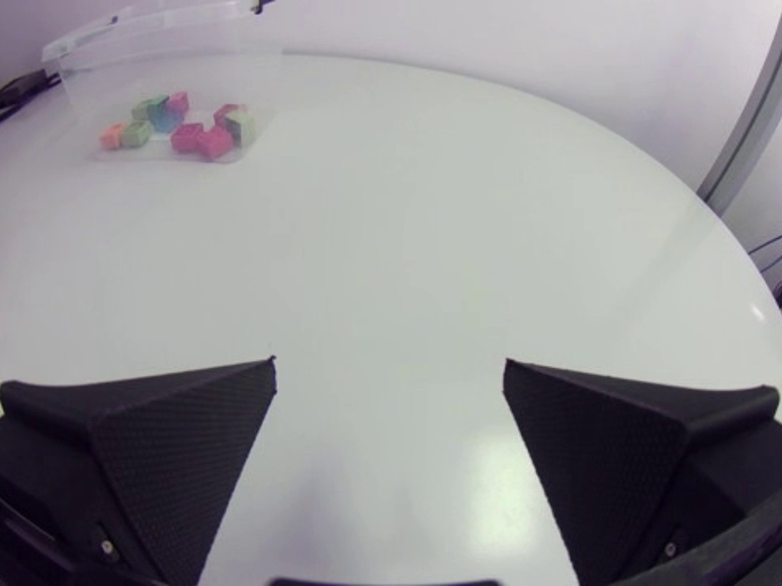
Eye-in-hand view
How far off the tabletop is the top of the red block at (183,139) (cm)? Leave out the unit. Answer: 4.8
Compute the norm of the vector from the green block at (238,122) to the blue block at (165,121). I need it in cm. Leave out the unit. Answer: 8.6
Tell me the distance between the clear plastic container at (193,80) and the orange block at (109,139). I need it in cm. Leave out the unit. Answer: 16.6
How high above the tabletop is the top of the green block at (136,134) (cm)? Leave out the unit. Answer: 4.9
